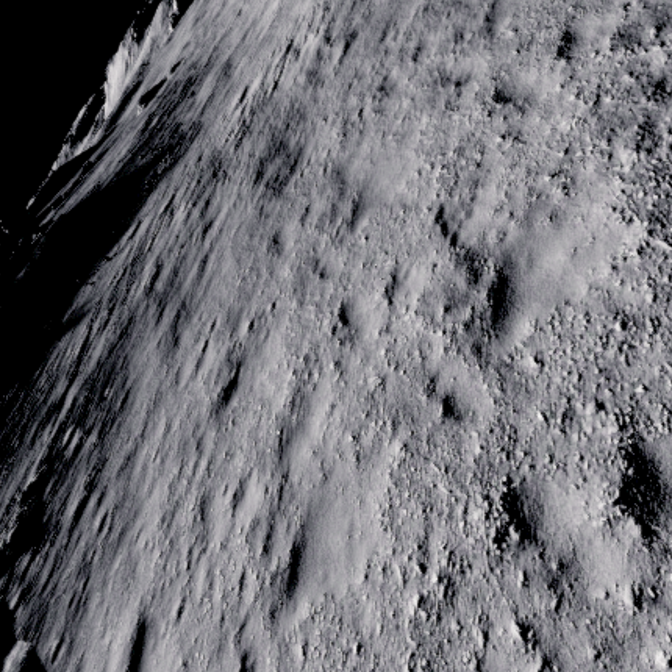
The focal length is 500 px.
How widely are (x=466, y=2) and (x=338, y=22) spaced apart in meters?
7.00

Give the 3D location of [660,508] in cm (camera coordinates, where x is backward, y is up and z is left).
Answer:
(-404, -125, -240)

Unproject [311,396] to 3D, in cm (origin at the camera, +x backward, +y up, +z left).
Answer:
(-786, -88, 39)

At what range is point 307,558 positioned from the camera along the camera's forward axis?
259 inches

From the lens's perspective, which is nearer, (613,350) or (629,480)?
(629,480)

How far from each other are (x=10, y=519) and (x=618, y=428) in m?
17.7

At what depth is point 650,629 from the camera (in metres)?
3.84

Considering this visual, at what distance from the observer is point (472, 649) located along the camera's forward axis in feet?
15.4

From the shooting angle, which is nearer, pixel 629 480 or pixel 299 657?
pixel 629 480

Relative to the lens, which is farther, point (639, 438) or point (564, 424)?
point (564, 424)

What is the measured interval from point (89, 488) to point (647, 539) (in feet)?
41.4

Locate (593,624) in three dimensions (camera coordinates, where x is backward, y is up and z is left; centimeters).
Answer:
(-410, -209, -189)

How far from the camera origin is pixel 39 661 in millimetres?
10851

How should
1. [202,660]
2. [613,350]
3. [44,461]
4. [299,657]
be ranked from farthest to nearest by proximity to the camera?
[44,461]
[202,660]
[299,657]
[613,350]

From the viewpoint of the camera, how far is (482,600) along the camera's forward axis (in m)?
4.77

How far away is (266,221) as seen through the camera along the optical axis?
12.3 metres

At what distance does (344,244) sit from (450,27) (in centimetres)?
491

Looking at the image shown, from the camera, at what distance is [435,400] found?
19.8 feet

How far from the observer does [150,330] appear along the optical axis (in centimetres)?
1492

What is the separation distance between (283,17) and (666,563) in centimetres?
2463

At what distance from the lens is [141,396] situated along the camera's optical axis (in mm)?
13242

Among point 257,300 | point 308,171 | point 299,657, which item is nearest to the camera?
point 299,657

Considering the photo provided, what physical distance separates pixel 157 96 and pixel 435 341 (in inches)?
2425
